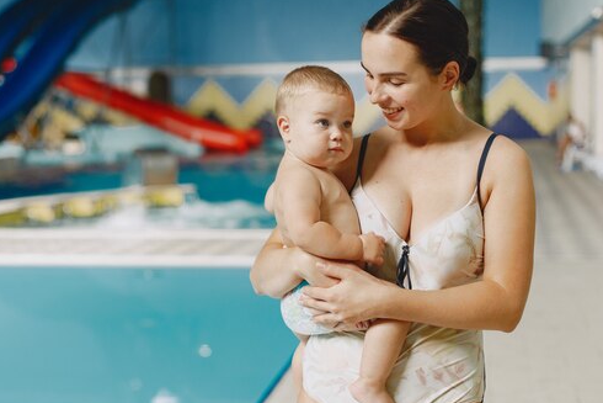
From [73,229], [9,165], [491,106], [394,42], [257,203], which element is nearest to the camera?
[394,42]

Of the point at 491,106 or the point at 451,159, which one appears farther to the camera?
the point at 491,106

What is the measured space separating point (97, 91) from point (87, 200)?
8.90 metres

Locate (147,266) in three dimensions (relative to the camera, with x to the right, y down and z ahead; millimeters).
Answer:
(-1163, 491, 6834)

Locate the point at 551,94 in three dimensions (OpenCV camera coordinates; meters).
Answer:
(5.71, -2.44, 20.75)

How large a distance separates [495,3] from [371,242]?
20221 mm

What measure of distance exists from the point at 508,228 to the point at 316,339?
0.38m

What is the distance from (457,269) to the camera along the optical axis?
150 centimetres

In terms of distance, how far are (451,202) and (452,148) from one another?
9cm

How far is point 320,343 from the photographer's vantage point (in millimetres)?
1554

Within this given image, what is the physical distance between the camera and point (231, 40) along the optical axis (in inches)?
856

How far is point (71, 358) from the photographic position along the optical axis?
15.9 ft

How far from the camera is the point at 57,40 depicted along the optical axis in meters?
14.8

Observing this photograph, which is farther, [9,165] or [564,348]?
[9,165]

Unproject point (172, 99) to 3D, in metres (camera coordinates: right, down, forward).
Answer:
(-3.18, -2.52, 22.46)

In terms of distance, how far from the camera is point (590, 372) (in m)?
3.94

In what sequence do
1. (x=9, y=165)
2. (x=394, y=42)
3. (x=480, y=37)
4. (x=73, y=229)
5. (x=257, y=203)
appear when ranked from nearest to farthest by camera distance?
(x=394, y=42) → (x=480, y=37) → (x=73, y=229) → (x=257, y=203) → (x=9, y=165)

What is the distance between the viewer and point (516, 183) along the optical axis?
1464 millimetres

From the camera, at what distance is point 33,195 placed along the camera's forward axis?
39.8ft

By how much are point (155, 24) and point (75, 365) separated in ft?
59.8

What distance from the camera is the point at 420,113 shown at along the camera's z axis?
4.72 feet

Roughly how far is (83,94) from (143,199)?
784 cm

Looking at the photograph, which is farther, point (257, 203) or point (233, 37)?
point (233, 37)
